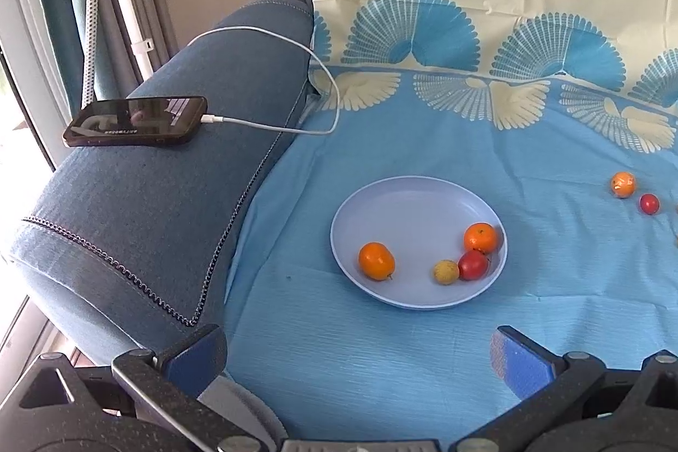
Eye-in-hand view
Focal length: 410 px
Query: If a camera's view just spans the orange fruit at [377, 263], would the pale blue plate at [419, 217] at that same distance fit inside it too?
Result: no
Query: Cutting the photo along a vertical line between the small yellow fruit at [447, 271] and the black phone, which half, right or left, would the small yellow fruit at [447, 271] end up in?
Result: right
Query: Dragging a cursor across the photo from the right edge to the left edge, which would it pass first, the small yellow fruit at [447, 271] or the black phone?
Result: the small yellow fruit
